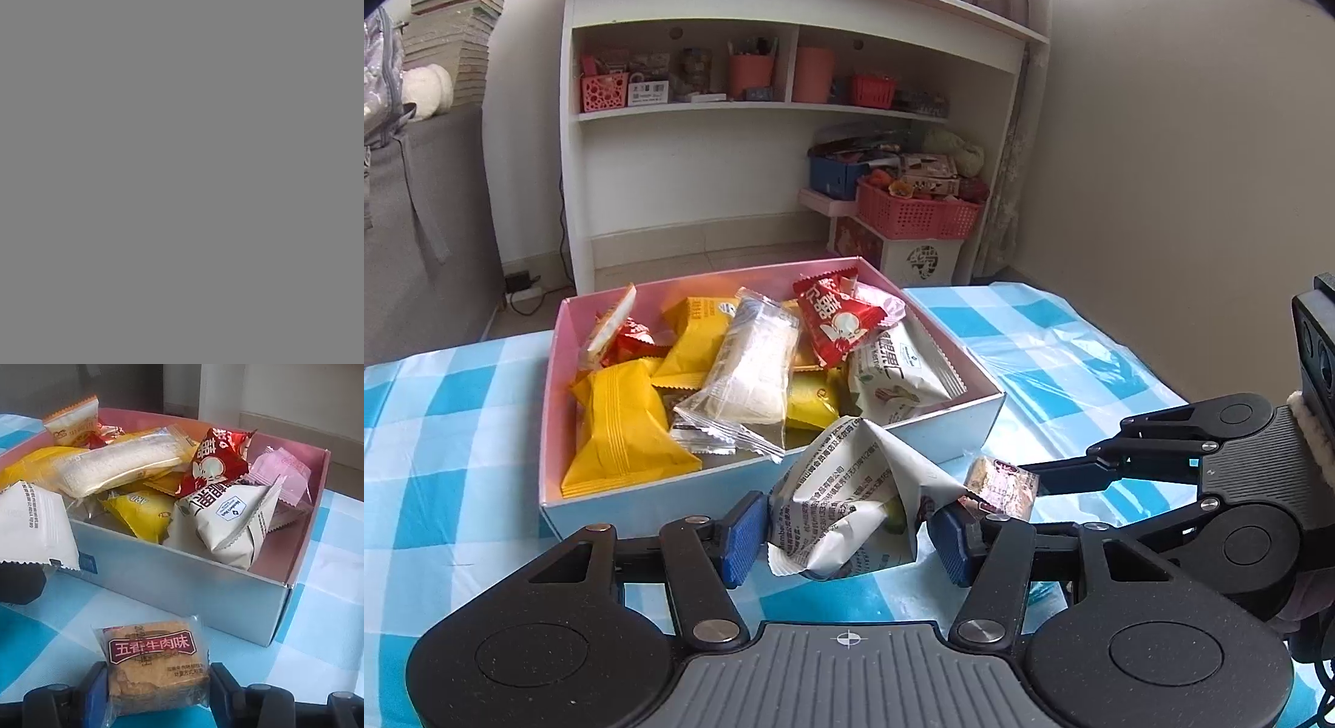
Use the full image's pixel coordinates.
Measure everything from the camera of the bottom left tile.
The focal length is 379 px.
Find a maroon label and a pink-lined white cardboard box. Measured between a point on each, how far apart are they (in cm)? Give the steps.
Maroon label: at (153, 647), depth ≈ 13.8 cm
Pink-lined white cardboard box: at (191, 589), depth ≈ 19.7 cm
Gap across the image ≈ 2.8 cm
Depth gap = 19.7 - 13.8 = 5.9 cm
Total distance = √(gap across the image² + depth gap²) = √(2.8² + 5.9²) = 6.5 cm
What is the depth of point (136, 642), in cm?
13.9
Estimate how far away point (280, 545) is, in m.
0.26
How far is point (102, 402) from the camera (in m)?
0.87
